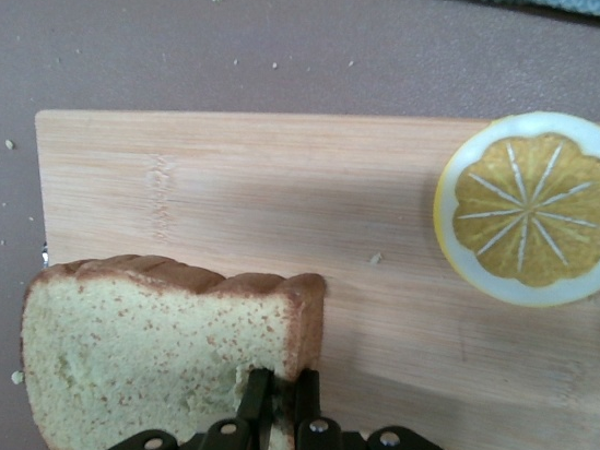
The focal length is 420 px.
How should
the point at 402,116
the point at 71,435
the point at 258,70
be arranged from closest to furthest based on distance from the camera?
the point at 402,116 → the point at 258,70 → the point at 71,435

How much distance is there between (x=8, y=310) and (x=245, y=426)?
7.88 inches

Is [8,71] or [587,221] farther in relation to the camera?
[8,71]

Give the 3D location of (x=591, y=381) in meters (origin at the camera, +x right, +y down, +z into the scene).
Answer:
(0.093, 0.050, 0.129)

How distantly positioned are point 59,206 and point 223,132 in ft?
0.310

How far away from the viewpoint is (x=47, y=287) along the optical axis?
184 mm

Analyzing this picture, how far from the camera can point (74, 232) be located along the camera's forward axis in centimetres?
19.9

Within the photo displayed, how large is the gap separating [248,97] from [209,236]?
0.058m

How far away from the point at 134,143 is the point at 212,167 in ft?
0.126

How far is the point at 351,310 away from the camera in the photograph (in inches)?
6.09

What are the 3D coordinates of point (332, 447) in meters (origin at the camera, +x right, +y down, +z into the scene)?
(0.008, 0.056, 0.105)

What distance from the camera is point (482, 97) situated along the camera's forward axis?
0.139m

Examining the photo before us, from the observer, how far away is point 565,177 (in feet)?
0.396

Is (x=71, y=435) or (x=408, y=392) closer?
(x=408, y=392)

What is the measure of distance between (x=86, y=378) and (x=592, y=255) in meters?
0.198

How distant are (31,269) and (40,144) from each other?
0.250 feet

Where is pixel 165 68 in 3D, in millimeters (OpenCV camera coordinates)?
(-57, -66, 182)

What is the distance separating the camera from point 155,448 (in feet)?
0.348

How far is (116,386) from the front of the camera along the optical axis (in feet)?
0.581

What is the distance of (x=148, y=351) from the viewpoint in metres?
0.168

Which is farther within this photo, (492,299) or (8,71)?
(8,71)

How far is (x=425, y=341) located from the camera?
146 mm

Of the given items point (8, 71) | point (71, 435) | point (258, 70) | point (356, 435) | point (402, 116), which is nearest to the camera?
point (356, 435)
